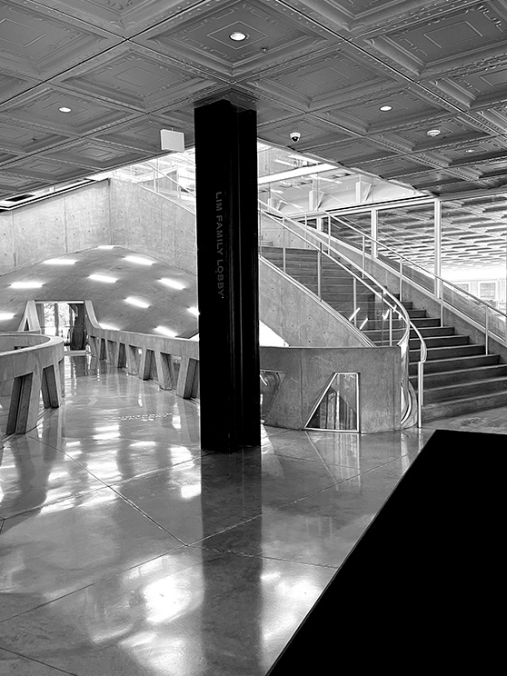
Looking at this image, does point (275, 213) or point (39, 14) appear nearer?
point (39, 14)

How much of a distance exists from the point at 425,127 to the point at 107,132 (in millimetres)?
4287

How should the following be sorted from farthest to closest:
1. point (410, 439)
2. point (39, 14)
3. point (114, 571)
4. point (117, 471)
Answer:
point (410, 439) → point (117, 471) → point (39, 14) → point (114, 571)

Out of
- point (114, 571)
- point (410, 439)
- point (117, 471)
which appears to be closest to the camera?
point (114, 571)

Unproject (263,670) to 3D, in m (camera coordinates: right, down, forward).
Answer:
(0.04, 1.42, 2.71)

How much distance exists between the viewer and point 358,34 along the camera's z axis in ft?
18.2

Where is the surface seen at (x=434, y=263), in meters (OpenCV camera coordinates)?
(4.13, -1.69, 14.45)

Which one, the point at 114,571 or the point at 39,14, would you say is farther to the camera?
the point at 39,14

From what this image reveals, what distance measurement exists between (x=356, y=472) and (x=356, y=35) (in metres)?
3.99

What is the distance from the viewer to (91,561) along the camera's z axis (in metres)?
3.98

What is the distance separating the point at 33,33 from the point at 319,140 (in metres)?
4.51

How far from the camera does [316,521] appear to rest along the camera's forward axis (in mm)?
4649

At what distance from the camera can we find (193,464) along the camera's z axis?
654 centimetres

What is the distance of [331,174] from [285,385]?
1007 centimetres

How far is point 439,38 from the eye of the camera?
5.81 m

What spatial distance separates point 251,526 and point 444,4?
4.36 metres

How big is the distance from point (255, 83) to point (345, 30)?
1.42 m

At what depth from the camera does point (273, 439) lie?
7714 mm

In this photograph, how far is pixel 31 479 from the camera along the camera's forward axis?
6.00 m

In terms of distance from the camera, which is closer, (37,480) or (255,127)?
(37,480)

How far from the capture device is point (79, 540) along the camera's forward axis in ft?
14.3

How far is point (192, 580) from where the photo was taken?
3633mm

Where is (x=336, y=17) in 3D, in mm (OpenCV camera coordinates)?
(692, -2665, 5277)
